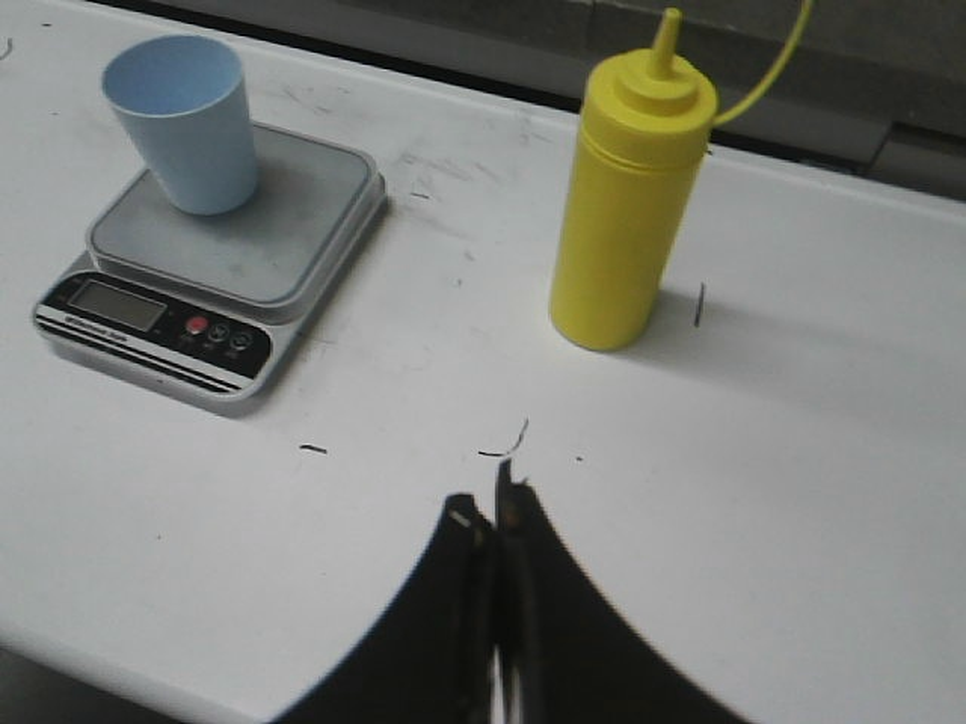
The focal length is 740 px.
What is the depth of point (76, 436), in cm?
40.9
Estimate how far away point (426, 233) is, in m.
0.52
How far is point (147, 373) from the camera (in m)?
0.42
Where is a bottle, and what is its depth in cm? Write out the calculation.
Pixel: (649, 112)
Endpoints: (572, 166), (690, 190)
Span in pixels = √((690 - 572)² + (190 - 166)²) = 120 px
Actual span ≈ 5.9 cm
Distance from the camera = focal length · actual span / span in pixels = 740 · 5.9 / 120 = 36.4 cm
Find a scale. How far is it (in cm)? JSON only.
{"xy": [186, 305], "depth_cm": 43.9}
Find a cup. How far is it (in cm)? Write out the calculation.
Pixel: (172, 86)
Endpoints: (140, 152), (243, 92)
Span in pixels = √((243 - 140)² + (152 - 92)²) = 119 px
Actual span ≈ 6.6 cm
Distance from the camera = focal length · actual span / span in pixels = 740 · 6.6 / 119 = 41.0 cm
